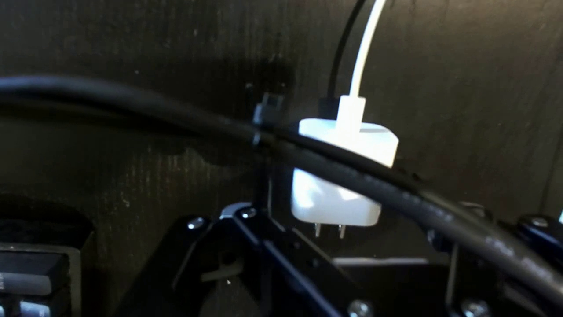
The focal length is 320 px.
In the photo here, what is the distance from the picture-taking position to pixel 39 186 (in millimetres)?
158

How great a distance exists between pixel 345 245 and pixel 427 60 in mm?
108

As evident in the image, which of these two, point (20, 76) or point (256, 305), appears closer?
point (20, 76)

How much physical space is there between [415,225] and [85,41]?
188 mm

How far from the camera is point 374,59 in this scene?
0.146 metres

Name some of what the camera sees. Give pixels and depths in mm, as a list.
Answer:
- dark tabletop (475,88): 155 mm
- boxy white charger (336,201): 136 mm

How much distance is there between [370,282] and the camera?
0.087m

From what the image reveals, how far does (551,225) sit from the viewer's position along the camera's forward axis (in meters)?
0.111

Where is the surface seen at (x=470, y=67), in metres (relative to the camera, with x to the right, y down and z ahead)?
(0.087, -0.043, 0.151)

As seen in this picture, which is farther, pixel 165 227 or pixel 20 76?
pixel 165 227

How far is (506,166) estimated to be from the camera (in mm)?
175

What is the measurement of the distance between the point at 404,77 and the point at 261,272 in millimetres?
109

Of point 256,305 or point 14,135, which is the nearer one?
point 14,135

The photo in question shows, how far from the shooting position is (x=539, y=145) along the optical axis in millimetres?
171

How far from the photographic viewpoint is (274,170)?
16.4cm

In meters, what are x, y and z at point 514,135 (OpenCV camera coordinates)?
(0.120, -0.012, 0.167)

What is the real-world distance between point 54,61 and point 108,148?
0.042m

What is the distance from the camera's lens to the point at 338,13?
136 mm
